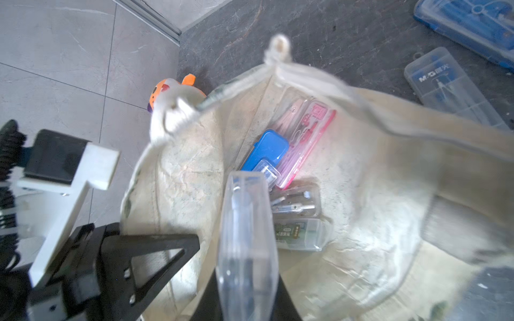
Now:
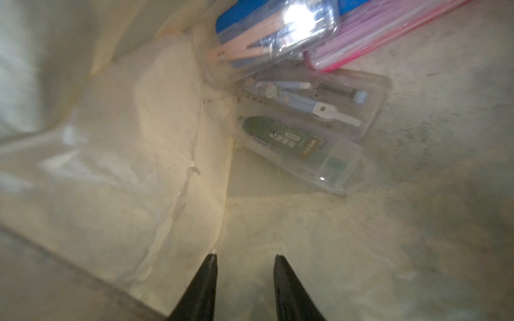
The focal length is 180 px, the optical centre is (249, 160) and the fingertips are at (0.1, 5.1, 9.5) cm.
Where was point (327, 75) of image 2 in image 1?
[288, 190]
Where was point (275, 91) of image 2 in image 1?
[271, 208]
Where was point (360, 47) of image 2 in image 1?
[293, 172]
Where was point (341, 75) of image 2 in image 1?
[294, 186]
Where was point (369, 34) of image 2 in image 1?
[294, 165]
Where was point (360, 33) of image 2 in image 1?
[290, 166]
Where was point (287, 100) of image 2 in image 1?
[278, 210]
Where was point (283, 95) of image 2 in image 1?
[274, 208]
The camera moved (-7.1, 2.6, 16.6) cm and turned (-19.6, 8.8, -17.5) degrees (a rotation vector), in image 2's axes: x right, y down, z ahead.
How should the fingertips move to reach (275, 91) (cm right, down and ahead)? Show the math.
Same point in image 1: (271, 208)
Lens distortion: small, but non-square pixels can throw off triangulation
Depth ≈ 18.8 cm
Right of the camera ≈ 2.7 cm
Down from the camera ≈ -6.7 cm
From the fingertips = (right, down, depth) - fingertips = (2.7, -6.7, 18.8) - (0.1, 5.1, 9.5) = (2.6, -11.8, 9.3) cm
Is that point where the fingertips would close? no
